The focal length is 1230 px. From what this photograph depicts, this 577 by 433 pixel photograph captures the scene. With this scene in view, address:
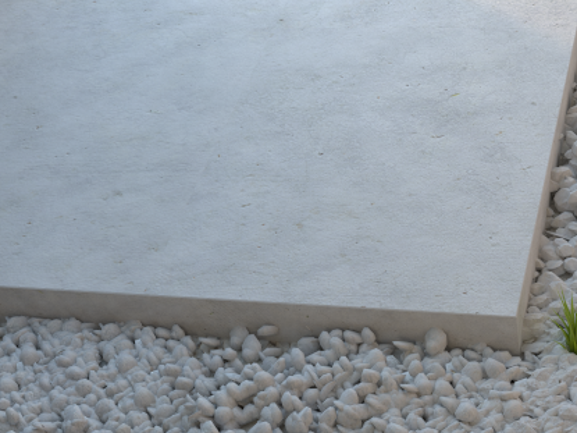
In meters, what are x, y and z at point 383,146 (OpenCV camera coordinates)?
(0.21, -0.15, 2.78)

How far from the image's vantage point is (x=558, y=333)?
7.72 ft

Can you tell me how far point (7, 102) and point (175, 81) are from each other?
1.44ft

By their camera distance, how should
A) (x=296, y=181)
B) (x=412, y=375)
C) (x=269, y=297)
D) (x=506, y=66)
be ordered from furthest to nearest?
1. (x=506, y=66)
2. (x=296, y=181)
3. (x=269, y=297)
4. (x=412, y=375)

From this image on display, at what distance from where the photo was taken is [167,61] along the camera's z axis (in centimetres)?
322

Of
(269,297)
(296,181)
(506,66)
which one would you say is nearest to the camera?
(269,297)

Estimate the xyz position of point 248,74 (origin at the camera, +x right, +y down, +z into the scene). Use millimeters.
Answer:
(-97, -344, 3102)

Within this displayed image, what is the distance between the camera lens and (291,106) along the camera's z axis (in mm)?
2964

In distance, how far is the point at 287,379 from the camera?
234 centimetres

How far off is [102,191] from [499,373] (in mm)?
1055

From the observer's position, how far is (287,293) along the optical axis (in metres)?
2.47

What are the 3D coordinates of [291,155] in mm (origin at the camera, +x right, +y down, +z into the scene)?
(8, -135, 2817)

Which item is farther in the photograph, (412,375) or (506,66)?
(506,66)

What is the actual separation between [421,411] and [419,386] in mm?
51

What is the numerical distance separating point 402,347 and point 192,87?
1.04 meters

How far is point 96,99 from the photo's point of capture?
314cm

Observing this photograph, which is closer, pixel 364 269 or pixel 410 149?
pixel 364 269

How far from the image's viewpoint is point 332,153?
2792mm

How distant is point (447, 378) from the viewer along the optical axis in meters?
2.30

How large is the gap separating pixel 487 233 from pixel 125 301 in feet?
2.49

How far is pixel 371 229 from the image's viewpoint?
101 inches

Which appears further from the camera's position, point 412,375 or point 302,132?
point 302,132

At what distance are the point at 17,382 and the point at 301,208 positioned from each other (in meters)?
0.70
